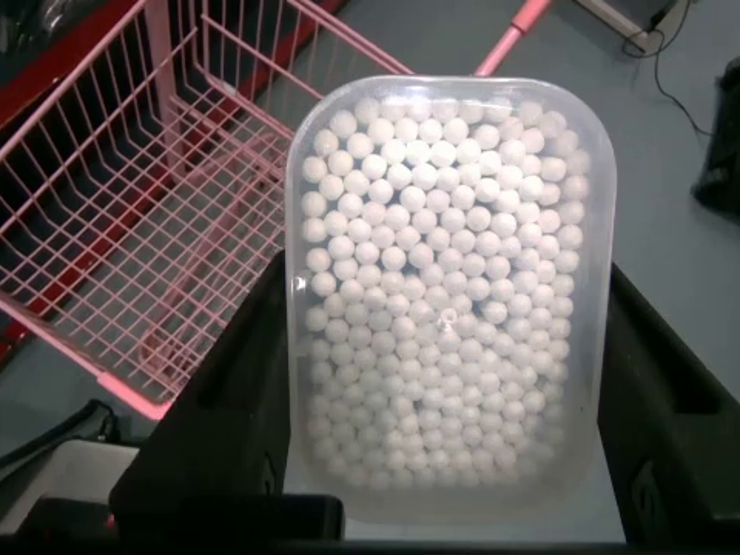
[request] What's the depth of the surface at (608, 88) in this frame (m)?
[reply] 1.551 m
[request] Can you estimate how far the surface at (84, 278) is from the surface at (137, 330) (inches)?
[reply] 6.9 in
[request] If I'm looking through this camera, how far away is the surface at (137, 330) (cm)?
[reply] 120.0 cm
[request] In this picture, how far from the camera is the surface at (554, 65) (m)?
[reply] 1.535 m
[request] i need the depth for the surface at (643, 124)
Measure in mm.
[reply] 1540 mm
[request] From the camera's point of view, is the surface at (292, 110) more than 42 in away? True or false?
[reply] true
